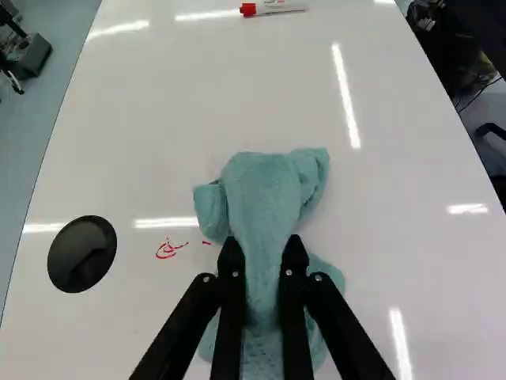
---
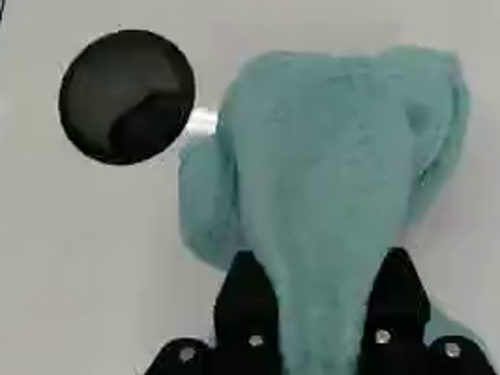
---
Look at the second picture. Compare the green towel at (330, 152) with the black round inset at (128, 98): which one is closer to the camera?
green towel
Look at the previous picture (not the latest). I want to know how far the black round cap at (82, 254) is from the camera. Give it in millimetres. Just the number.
220
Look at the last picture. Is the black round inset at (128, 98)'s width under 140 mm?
yes
